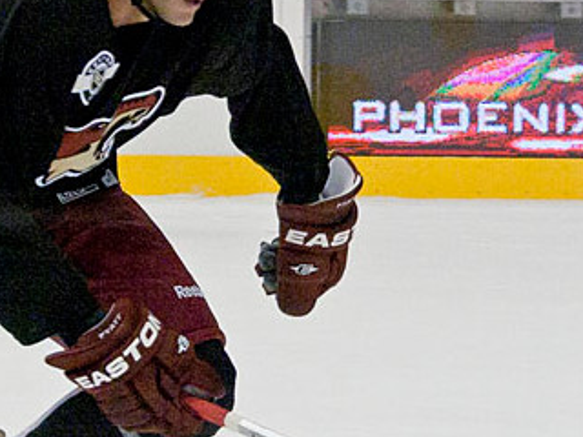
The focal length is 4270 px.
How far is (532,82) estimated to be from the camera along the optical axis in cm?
1611

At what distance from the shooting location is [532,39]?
1614 cm

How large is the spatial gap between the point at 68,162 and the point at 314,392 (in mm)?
3597

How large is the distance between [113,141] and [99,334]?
61cm

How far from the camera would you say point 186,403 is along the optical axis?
3.96m

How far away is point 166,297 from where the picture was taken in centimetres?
435

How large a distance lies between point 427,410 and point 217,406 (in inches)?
133

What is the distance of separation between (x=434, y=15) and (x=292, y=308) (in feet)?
37.8

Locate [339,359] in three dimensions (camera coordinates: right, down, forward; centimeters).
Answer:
(10, 28, 850)

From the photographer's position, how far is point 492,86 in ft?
52.8

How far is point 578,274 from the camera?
1144 cm

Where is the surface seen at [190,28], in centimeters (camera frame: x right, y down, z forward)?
(-10, -18, 411)

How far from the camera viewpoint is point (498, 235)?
13.3 meters

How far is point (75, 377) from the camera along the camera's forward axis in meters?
3.79

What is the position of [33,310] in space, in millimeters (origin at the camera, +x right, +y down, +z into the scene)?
(-230, 82, 3821)

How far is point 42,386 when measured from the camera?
7.91 m
